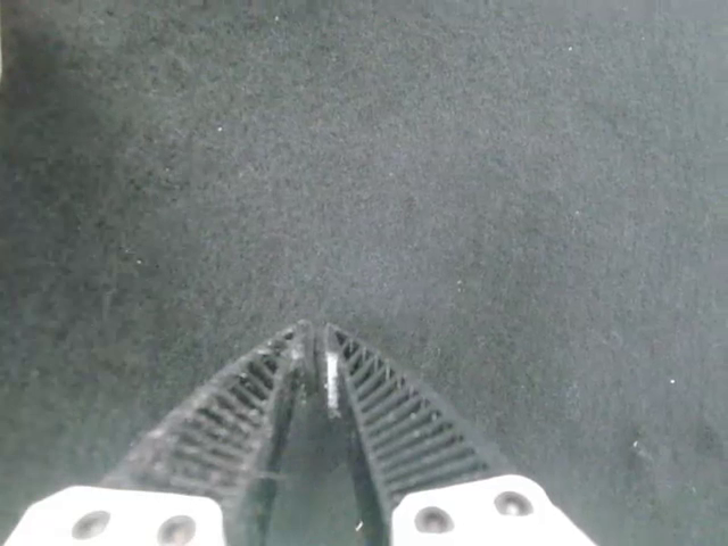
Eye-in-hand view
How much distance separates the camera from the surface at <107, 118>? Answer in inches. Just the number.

5.7

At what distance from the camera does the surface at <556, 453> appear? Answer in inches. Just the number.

7.3

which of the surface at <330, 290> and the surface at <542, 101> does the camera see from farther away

surface at <542, 101>

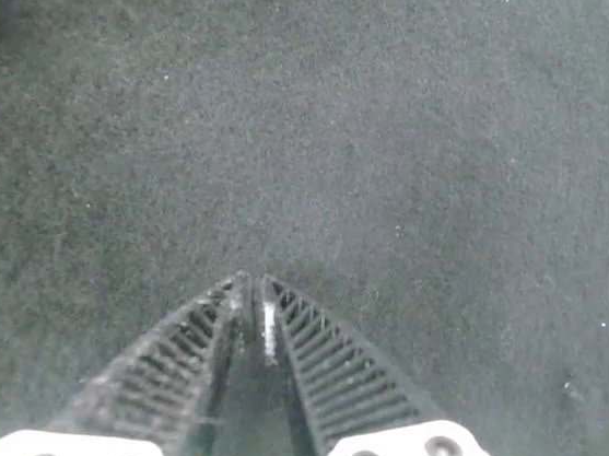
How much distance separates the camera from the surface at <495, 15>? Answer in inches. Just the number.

8.4

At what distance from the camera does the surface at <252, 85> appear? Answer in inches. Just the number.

6.4

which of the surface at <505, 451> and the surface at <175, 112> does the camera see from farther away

surface at <505, 451>

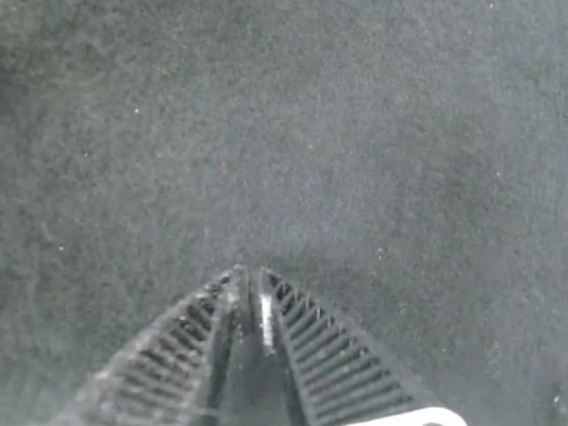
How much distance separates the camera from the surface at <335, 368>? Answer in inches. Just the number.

3.7

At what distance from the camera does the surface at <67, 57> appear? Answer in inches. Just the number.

5.6

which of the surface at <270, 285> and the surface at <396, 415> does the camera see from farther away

surface at <270, 285>

